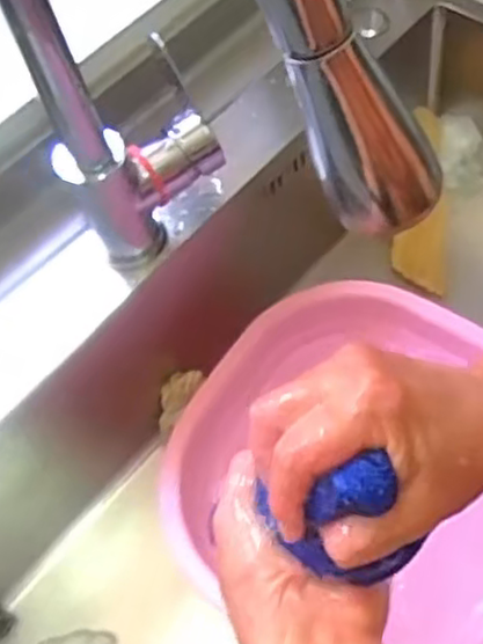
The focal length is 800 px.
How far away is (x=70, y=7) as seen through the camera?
0.668 meters

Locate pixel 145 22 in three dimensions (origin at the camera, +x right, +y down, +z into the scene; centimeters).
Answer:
(-7.5, -23.1, 60.0)

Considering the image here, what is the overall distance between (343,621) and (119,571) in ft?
1.119

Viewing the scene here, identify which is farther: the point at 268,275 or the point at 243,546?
the point at 268,275

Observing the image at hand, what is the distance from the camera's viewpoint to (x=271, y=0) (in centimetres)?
24.9

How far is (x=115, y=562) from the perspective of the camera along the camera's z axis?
2.197ft

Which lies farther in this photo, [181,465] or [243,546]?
[181,465]

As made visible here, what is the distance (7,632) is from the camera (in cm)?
66.9

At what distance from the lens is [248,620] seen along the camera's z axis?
1.208 ft

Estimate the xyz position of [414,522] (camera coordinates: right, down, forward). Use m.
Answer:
(0.072, 0.083, 0.340)

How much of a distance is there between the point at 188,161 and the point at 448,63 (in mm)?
391

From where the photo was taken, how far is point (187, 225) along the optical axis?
1.968ft

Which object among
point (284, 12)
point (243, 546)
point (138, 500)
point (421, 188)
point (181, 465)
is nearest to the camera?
point (284, 12)

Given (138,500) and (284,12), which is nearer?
(284,12)

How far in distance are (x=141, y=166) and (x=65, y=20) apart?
0.225 metres

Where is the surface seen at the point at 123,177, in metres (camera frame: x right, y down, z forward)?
(-0.076, -0.094, 0.518)

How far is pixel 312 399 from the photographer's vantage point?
1.155 feet

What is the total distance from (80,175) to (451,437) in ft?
0.923

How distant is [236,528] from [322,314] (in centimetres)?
30.3

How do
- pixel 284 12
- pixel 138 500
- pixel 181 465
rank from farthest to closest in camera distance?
pixel 138 500, pixel 181 465, pixel 284 12

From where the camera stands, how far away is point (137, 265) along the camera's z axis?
0.593 m

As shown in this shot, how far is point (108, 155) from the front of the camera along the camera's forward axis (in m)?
0.505

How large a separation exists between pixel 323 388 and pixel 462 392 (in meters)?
0.063
